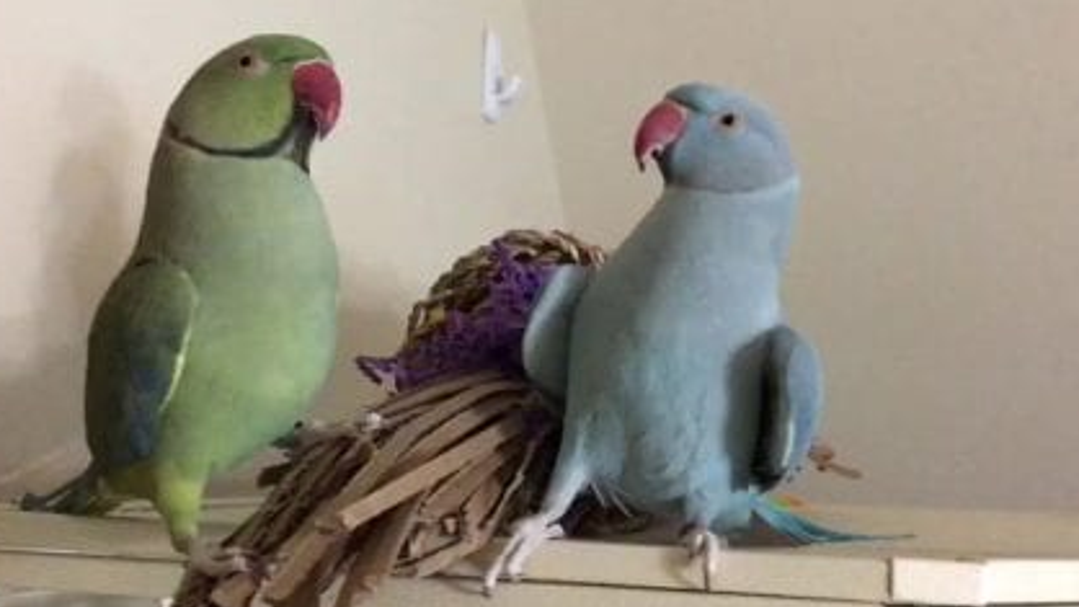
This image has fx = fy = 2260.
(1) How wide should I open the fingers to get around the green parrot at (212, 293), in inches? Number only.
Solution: 2.9
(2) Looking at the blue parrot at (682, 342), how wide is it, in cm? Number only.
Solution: 9.7
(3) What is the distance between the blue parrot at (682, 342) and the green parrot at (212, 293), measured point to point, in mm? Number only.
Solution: 161
